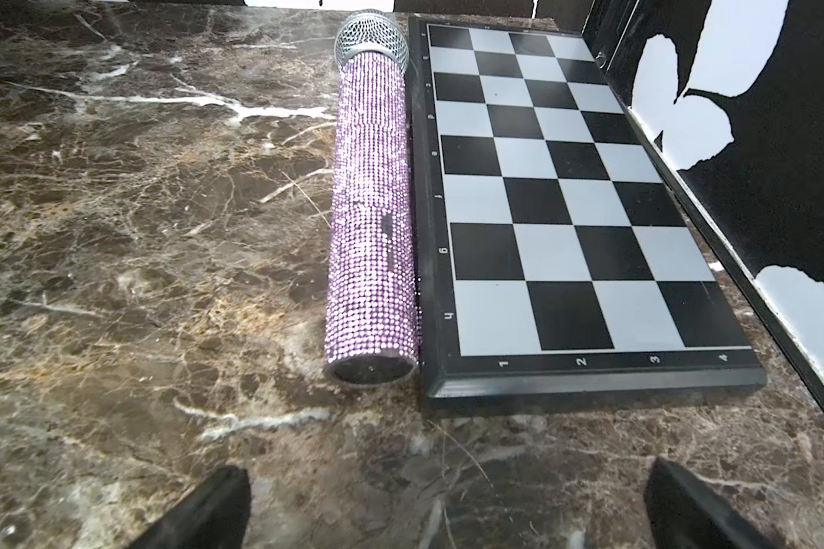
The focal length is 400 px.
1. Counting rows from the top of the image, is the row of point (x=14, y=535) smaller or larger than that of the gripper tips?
larger
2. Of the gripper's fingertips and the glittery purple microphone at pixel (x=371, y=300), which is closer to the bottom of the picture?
the gripper's fingertips
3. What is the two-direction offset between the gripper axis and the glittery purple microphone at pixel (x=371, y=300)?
2.9 cm to the left, then 0.4 cm up
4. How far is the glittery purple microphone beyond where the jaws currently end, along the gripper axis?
6.9 cm
